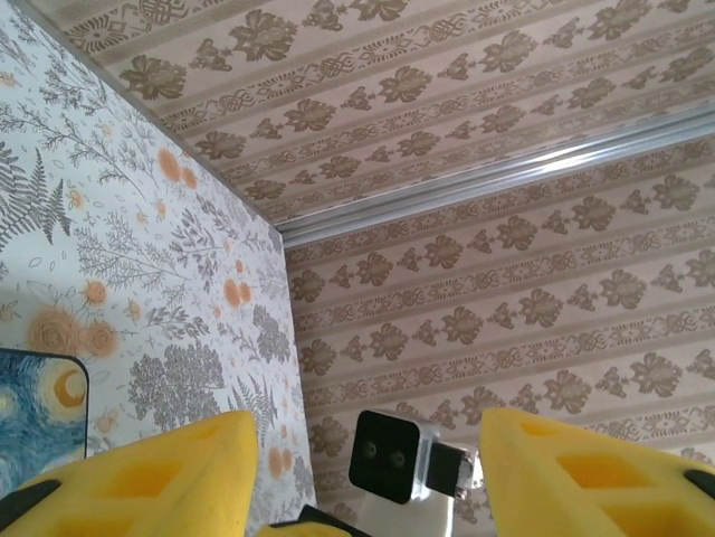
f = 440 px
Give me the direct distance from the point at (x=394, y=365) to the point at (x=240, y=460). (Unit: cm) 70.9 centimetres
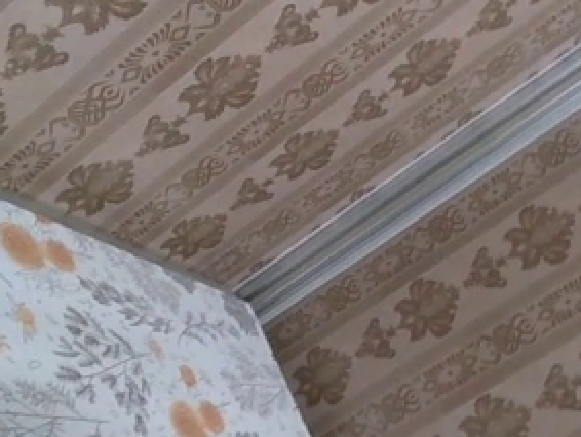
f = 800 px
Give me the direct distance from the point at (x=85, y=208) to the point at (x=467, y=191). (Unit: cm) 39.2 centimetres
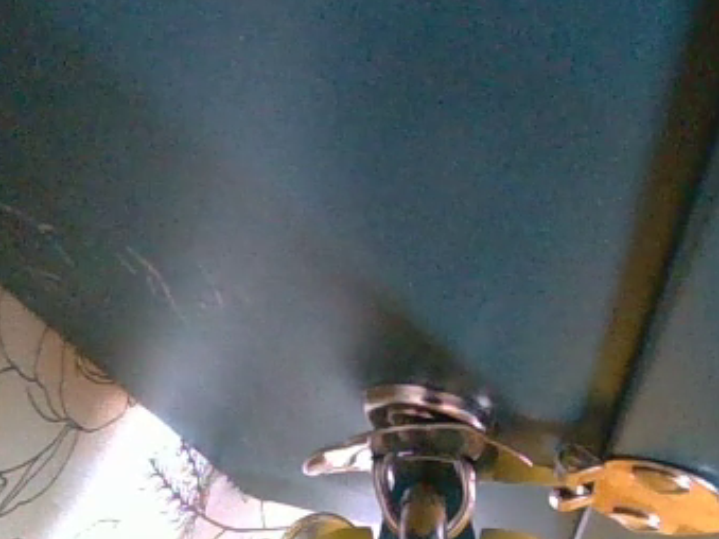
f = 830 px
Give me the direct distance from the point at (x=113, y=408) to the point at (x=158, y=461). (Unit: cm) 1.7 centimetres
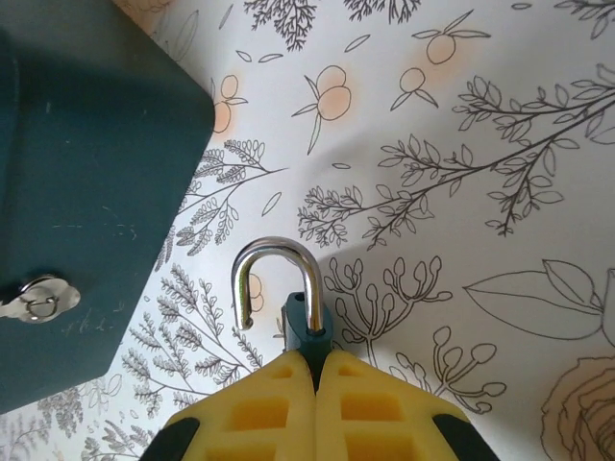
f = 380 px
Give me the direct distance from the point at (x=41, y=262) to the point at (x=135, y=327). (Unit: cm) 6.5 centimetres
